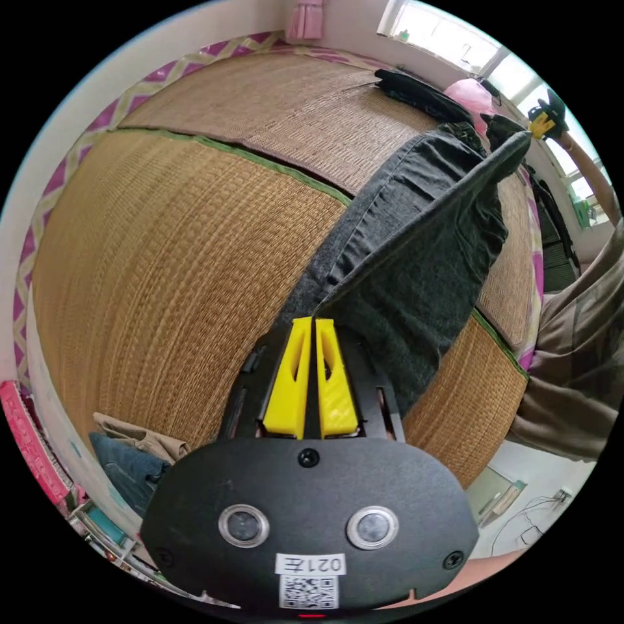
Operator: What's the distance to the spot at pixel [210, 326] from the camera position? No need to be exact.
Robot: Its depth is about 17 cm.
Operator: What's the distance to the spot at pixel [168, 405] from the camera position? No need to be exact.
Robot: Its depth is about 16 cm.
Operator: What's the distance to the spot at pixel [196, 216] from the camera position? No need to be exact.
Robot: Its depth is about 17 cm.
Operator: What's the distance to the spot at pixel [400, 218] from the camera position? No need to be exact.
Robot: Its depth is about 18 cm.
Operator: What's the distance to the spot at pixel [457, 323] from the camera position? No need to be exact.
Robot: Its depth is about 18 cm.
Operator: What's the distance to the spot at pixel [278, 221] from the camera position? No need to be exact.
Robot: Its depth is about 18 cm.
